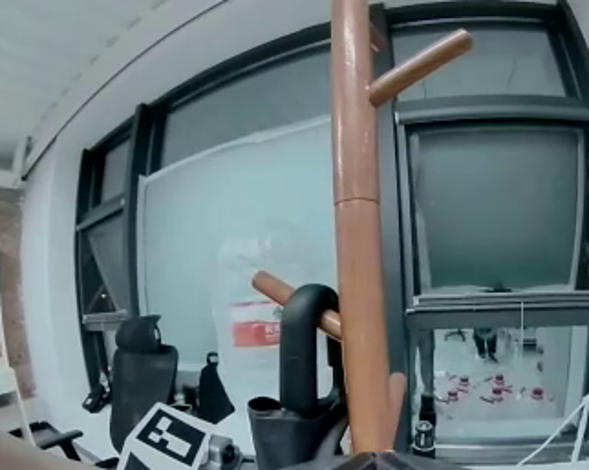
1. Where in the image do you see the pole, and how far from the camera (in centimetres)? Answer absent if you can't see it.
[357, 183], 18.1 cm
